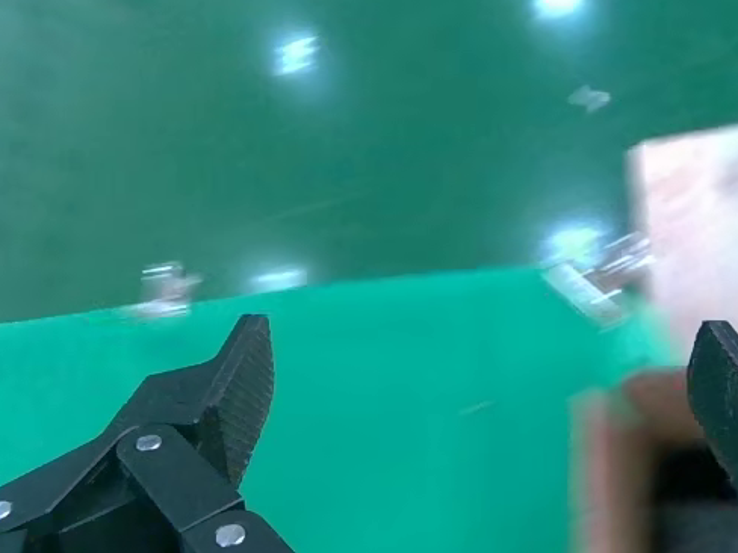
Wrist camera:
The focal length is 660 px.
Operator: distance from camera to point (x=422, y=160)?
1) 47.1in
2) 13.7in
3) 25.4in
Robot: 3
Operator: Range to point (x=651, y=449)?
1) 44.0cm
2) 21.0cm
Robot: 1
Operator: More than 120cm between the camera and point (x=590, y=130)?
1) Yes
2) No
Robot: 2
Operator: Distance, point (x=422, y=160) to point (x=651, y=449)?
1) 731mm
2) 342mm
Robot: 2
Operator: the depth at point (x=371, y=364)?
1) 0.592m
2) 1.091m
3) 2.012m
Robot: 1
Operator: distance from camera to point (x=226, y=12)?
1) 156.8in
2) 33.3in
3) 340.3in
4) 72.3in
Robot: 2
